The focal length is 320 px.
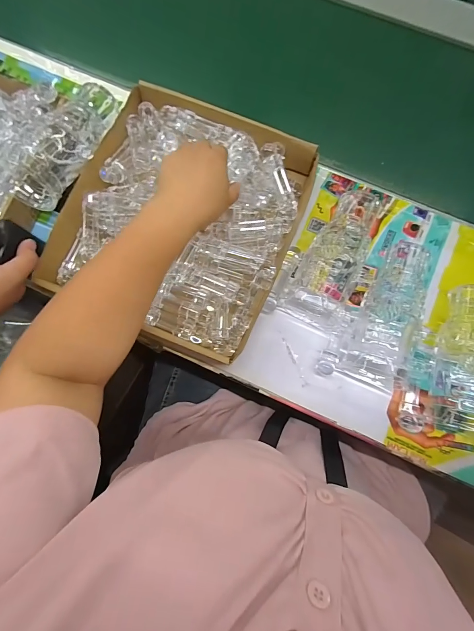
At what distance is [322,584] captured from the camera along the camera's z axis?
20.9 cm

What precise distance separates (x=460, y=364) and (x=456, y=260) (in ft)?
0.51

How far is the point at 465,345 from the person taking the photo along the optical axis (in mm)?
376

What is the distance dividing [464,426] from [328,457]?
163 millimetres

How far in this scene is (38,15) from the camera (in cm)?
97.4

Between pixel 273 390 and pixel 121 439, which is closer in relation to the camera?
pixel 273 390

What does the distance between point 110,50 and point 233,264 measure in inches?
44.27

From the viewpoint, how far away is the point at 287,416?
1.573 feet

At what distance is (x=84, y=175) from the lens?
1.367 ft

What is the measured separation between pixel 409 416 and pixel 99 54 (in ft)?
4.58

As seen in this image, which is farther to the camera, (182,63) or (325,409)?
(182,63)

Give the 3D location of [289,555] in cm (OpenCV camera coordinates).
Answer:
(3.6, 16.6, 22.1)

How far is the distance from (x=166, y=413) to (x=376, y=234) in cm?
41.6

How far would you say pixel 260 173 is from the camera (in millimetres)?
416

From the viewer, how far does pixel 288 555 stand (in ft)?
0.72

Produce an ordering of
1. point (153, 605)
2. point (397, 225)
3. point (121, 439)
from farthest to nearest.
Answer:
point (121, 439)
point (397, 225)
point (153, 605)

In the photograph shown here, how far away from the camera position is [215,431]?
46.1cm

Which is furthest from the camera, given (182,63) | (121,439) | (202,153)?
(182,63)

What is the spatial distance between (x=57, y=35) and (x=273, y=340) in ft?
4.16

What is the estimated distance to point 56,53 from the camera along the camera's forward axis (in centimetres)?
106.4

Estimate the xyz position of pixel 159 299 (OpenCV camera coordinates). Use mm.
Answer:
(-97, -21, 403)

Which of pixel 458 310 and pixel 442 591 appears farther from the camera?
pixel 458 310

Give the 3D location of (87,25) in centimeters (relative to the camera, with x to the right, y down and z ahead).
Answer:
(-47.3, -92.0, 101.5)
